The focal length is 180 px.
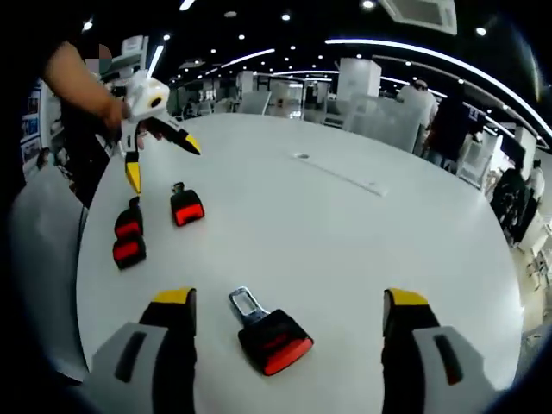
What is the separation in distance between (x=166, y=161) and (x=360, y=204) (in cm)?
57.8

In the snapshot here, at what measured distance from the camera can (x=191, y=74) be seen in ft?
14.497

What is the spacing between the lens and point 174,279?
0.180m

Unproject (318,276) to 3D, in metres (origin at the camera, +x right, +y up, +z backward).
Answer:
(0.043, -0.076, -0.201)

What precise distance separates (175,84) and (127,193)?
6.752m

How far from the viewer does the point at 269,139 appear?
0.673 metres

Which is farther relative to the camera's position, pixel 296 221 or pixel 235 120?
pixel 235 120

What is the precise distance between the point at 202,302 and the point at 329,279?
145 millimetres

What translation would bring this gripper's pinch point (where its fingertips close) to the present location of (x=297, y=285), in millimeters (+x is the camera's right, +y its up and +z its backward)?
(14, -21, -65)

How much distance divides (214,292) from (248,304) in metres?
0.041

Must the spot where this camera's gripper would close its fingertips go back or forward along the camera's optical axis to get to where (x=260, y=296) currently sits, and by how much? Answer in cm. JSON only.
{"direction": "forward", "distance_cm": 5.2}

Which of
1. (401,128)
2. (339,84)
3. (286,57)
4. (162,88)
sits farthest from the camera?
(286,57)

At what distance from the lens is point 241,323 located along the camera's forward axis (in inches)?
5.92

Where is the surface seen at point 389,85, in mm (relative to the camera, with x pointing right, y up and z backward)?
(3730, 4371, -4376)

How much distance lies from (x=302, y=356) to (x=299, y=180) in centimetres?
33.3

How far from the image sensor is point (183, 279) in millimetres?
183

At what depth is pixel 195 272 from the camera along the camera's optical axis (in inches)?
7.62

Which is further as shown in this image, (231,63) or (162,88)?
(231,63)

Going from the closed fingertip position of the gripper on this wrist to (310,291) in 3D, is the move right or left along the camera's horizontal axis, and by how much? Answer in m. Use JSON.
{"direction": "right", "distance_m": 0.027}

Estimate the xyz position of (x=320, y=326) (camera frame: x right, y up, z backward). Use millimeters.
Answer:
(38, -114, -151)

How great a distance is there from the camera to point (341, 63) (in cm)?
374.8

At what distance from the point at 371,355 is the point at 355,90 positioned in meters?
5.467

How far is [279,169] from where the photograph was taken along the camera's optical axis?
0.432 metres

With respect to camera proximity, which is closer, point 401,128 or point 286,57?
point 401,128

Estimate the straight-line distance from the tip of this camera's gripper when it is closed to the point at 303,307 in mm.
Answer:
60

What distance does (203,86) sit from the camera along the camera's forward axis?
4704mm

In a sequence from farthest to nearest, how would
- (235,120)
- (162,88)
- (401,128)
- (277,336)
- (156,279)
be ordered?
1. (235,120)
2. (401,128)
3. (162,88)
4. (156,279)
5. (277,336)
